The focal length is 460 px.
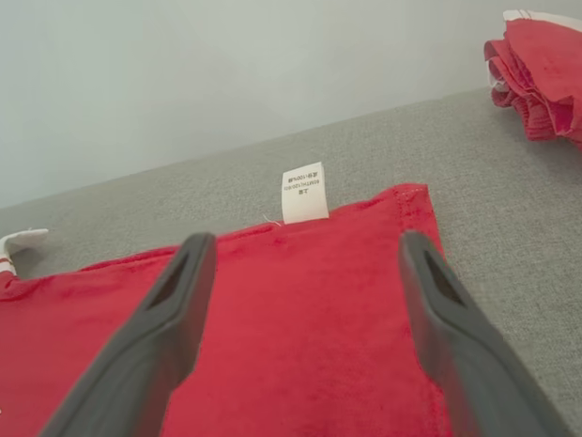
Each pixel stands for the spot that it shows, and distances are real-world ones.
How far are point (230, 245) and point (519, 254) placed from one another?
0.489ft

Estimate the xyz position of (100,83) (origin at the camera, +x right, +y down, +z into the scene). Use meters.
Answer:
(-0.228, -0.162, 0.572)

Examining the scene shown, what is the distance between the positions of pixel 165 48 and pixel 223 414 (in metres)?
0.469

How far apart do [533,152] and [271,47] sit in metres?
0.351

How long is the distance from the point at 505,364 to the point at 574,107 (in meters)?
0.180

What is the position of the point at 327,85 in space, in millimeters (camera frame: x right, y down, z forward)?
(43, -156, 544)

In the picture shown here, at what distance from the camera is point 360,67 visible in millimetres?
530

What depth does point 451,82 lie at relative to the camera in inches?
20.67

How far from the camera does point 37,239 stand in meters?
0.338

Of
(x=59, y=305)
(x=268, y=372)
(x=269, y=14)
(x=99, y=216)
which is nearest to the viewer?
(x=268, y=372)

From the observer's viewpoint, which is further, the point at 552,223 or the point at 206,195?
the point at 206,195

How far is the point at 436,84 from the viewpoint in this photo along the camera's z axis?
0.528 metres

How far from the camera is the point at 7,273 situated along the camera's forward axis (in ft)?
0.949

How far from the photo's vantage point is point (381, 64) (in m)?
0.525

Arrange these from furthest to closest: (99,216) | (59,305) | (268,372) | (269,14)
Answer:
(269,14) > (99,216) > (59,305) > (268,372)

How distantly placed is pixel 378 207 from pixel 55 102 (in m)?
0.505

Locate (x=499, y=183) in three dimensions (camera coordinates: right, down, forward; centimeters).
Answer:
(11.5, -1.9, 24.6)

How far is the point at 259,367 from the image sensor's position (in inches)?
7.58

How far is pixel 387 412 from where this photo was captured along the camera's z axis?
6.28 inches

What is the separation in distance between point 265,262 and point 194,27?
0.382 meters

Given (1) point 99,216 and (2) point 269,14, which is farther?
(2) point 269,14

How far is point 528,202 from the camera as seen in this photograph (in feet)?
0.743
